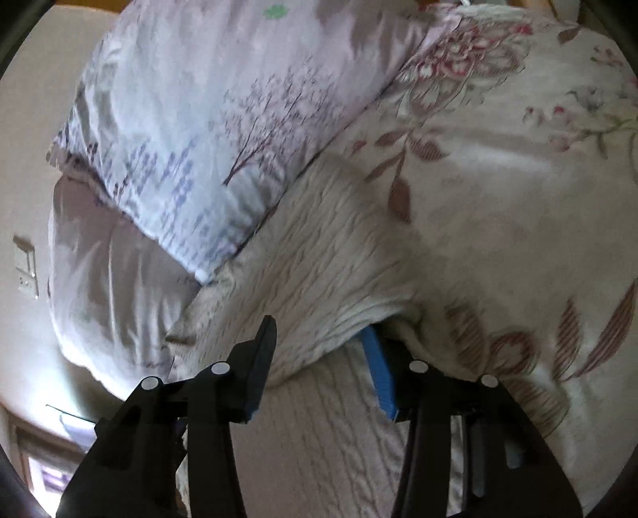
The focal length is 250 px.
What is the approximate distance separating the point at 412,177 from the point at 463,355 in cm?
11.1

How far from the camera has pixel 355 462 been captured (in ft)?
0.314

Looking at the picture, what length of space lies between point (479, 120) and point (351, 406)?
0.190 meters

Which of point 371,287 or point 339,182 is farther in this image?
point 339,182

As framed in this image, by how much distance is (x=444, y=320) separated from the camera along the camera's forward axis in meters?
0.099

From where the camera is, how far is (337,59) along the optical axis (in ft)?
0.514

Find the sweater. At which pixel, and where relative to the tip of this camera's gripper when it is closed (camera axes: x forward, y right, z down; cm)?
(319, 258), offset (3.2, 0.0, -3.7)

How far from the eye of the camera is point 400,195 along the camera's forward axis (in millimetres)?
148

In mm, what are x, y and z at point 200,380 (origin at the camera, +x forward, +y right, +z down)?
(69, -40, 41)

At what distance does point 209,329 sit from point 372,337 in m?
0.261

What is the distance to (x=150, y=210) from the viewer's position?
23.9 centimetres

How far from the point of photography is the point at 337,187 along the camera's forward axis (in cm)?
17.6

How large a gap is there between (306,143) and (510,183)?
0.172m

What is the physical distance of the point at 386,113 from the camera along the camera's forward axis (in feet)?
0.604

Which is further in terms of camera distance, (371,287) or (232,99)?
(232,99)

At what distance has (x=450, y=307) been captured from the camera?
0.102 m

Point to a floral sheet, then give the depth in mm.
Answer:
[497,179], 98 mm

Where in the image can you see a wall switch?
[26, 266]

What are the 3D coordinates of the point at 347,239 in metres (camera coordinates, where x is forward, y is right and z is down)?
(0.146, 0.017, -0.012)

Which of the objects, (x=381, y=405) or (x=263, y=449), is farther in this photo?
(x=263, y=449)
